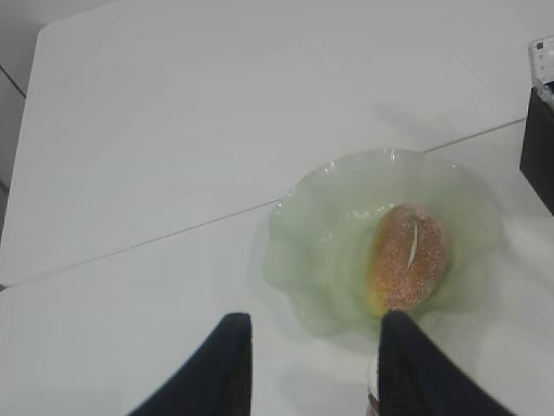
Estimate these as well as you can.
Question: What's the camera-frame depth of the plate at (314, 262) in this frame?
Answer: Maybe 0.532 metres.

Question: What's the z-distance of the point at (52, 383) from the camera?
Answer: Depth: 0.542 metres.

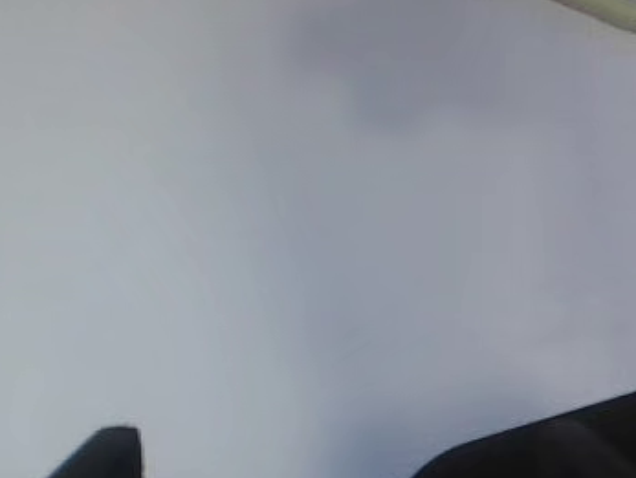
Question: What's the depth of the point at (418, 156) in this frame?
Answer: Maybe 0.345 metres.

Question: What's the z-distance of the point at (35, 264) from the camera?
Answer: Depth: 0.328 metres.

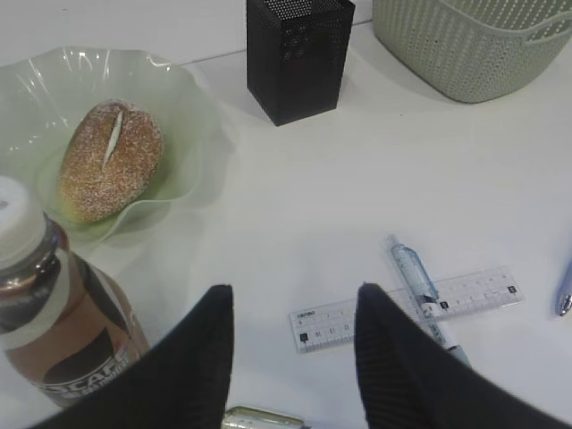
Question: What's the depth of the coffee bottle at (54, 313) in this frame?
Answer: Maybe 0.181 metres.

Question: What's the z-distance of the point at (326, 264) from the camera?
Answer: Depth: 0.334 metres.

